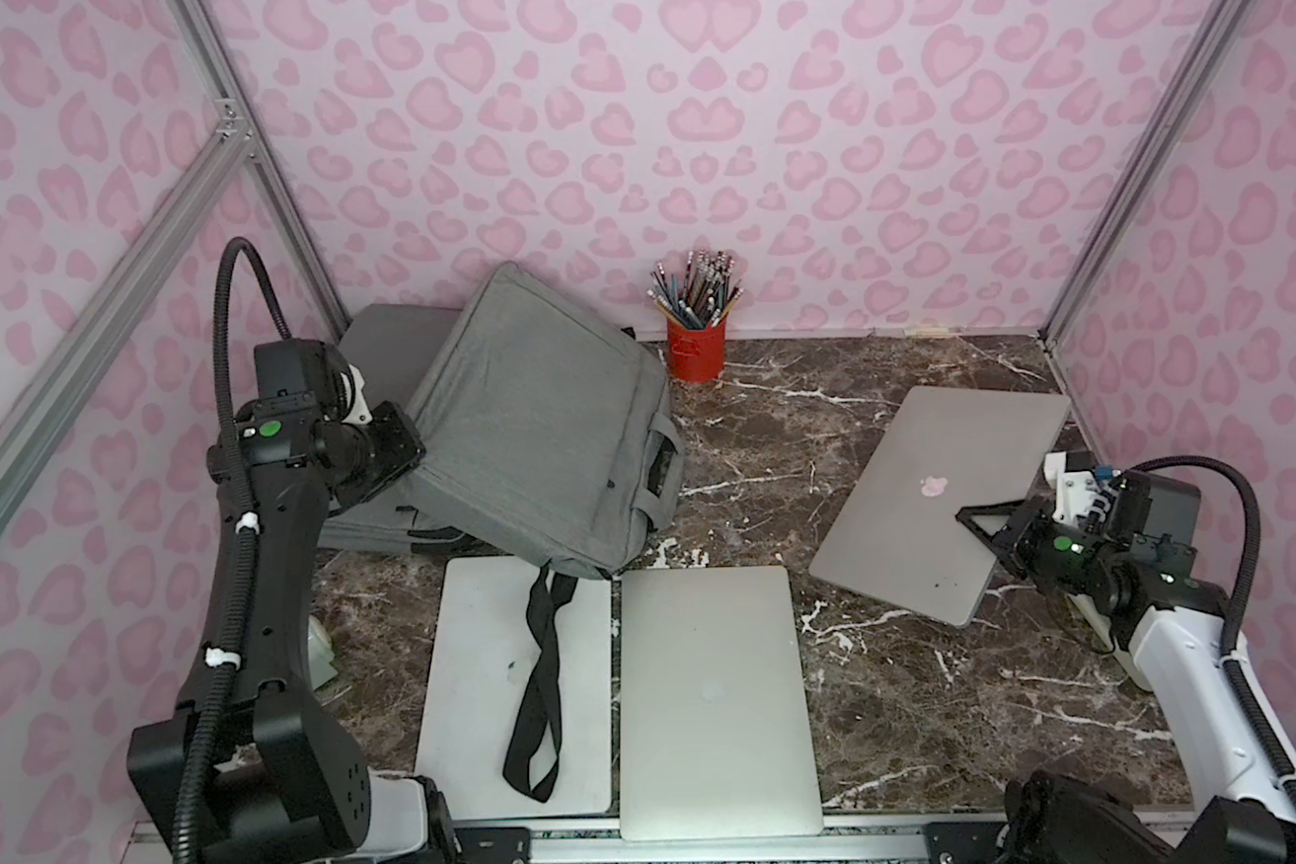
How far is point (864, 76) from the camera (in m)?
0.947
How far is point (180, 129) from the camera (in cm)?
86.9
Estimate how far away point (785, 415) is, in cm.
113.4
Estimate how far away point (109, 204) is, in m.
0.760
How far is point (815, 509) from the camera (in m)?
1.025
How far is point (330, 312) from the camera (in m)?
1.191
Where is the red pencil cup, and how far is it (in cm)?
(696, 353), 112.2 cm
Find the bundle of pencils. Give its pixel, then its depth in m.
(698, 298), 1.113 m
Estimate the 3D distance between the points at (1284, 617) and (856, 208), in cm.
71.5
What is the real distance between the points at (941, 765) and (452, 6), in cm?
103.6
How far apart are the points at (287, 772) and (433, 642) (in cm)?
49.6
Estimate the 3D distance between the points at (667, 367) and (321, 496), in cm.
70.0
